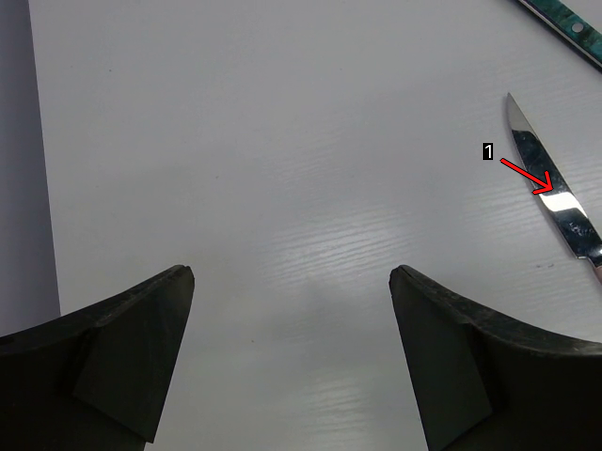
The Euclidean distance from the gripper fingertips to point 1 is 0.183 m.
